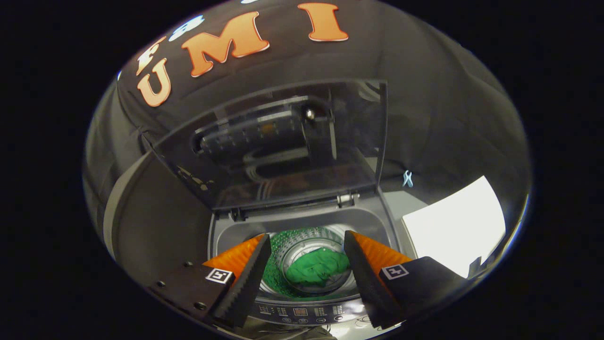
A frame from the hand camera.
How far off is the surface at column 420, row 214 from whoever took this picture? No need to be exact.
~11 inches.
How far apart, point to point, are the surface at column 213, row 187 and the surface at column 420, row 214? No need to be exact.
~18 inches.
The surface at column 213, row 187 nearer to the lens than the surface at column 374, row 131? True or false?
False.
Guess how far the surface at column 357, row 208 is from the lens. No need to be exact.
~11 inches.
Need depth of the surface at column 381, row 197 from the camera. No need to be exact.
~11 inches.
